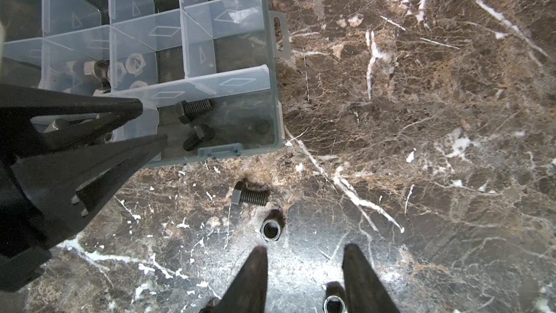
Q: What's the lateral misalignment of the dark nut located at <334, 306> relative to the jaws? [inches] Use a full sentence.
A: The lateral shift required before the jaws line up with the dark nut located at <334, 306> is 1.0 inches to the right.
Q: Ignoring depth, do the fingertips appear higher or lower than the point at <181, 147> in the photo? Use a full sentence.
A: In the photo, the fingertips appear lower than the point at <181, 147>.
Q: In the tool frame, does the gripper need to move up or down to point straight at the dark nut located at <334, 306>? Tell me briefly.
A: You'd move down.
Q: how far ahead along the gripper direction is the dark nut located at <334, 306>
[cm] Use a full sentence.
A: Measured along the approach axis, the fingertips are short of the dark nut located at <334, 306> by 5.4 centimeters.
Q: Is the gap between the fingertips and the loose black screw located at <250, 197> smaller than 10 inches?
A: Yes.
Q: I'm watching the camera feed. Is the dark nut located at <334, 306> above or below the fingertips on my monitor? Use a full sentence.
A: In the image, the dark nut located at <334, 306> is below the fingertips.
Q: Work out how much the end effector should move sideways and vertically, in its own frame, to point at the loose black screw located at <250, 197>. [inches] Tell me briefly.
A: Go 2.2 inches to the left and 2.5 inches down.
